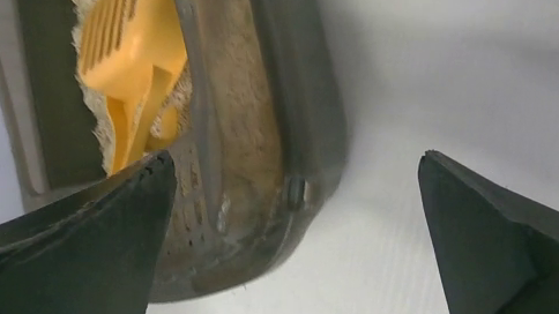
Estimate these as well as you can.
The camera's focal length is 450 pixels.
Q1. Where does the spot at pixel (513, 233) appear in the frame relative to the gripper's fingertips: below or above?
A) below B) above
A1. A) below

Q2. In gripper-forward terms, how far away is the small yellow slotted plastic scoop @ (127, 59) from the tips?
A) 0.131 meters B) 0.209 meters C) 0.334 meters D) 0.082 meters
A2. D) 0.082 meters

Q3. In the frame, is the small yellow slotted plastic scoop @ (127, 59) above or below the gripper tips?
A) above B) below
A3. A) above

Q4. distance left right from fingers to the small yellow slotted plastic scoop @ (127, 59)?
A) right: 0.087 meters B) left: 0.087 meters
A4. B) left: 0.087 meters

